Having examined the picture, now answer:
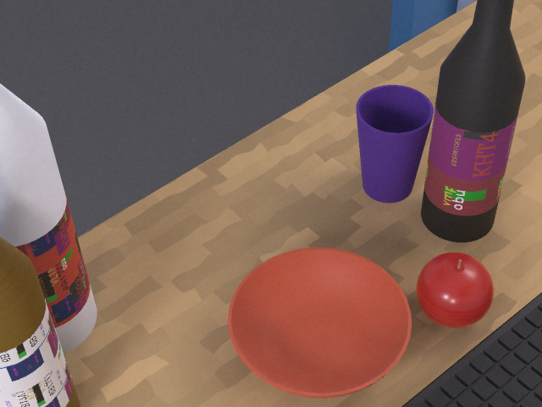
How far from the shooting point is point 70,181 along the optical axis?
222.3cm

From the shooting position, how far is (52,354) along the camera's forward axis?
711 millimetres

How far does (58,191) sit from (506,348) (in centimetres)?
41.9

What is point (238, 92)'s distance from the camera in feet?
8.015

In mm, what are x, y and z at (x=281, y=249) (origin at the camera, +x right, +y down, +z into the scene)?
(11, 47, 922)

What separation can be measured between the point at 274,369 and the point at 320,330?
2.48 inches

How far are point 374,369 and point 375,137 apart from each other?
23.0 cm

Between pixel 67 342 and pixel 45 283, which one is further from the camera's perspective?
pixel 67 342

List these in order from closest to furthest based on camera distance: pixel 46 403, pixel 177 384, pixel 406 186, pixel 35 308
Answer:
pixel 35 308, pixel 46 403, pixel 177 384, pixel 406 186

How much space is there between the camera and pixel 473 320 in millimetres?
817

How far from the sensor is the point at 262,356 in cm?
81.8

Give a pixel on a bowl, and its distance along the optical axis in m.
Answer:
(319, 322), 0.853 m

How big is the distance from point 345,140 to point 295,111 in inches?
3.02

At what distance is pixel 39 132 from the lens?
0.694m

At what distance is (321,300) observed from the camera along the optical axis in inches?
34.17

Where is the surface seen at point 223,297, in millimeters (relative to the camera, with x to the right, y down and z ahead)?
(-47, 91, 882)

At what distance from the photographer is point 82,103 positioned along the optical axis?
2431 mm

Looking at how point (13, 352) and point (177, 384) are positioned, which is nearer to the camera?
point (13, 352)
